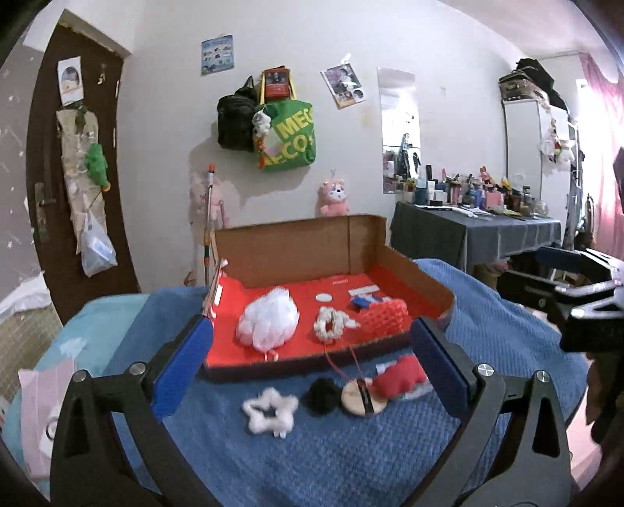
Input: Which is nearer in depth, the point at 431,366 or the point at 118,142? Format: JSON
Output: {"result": "point at 431,366"}
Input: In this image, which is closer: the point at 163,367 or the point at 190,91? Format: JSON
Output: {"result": "point at 163,367"}
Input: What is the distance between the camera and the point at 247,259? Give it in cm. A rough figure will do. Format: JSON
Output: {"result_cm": 48}
